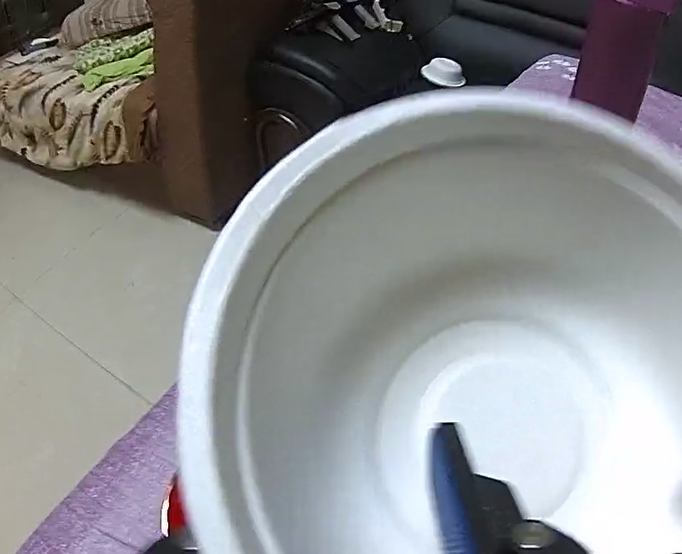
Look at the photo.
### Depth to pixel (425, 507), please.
11.4 centimeters

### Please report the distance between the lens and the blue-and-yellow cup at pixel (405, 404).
no blue-and-yellow cup in this image

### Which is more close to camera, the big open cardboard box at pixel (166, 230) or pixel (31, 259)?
not visible

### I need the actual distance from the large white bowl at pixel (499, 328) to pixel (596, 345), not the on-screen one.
3.1 centimeters

